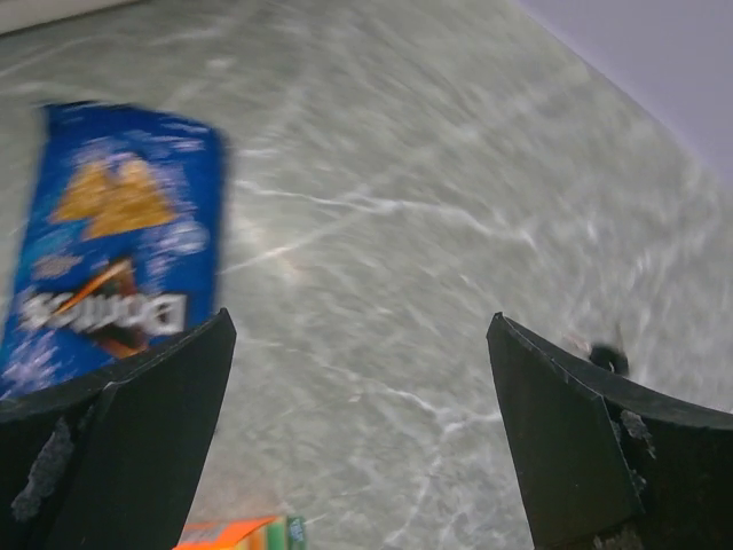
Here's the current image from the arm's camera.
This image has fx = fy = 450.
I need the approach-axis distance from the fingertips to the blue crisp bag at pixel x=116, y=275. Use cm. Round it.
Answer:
16 cm
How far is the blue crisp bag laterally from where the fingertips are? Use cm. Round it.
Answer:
Left 22 cm
